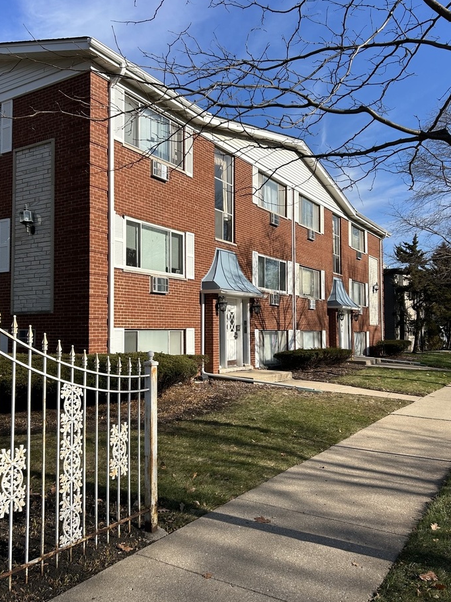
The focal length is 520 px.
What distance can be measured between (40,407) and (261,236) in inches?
418

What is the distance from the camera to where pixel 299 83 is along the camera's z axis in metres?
5.38

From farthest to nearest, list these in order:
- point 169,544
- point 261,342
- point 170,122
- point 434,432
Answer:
1. point 261,342
2. point 170,122
3. point 434,432
4. point 169,544

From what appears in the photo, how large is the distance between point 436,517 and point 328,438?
10.6 feet

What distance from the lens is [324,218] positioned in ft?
78.2

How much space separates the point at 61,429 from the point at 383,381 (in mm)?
13583

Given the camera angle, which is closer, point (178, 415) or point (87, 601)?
point (87, 601)

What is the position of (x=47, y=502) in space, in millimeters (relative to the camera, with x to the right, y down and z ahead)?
(-1676, 1894, 4897)

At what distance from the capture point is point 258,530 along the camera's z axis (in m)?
4.46

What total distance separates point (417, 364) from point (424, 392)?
11.1 meters

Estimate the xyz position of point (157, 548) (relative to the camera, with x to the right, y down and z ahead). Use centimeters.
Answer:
(-53, 193, 408)

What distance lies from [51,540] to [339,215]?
23787mm

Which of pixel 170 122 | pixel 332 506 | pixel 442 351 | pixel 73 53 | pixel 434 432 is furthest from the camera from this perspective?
pixel 442 351

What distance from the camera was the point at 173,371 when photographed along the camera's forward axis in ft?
33.7

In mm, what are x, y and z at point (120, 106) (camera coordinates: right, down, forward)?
(-2365, -4350, 11661)

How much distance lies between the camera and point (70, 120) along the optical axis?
11184 mm

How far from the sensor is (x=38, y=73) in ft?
38.8

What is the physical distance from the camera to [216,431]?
26.5ft

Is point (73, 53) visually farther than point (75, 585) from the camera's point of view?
Yes

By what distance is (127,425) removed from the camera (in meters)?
4.38

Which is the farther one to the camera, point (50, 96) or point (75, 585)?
point (50, 96)

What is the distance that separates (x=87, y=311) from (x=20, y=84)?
586 cm

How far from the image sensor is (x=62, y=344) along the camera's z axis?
10814 millimetres
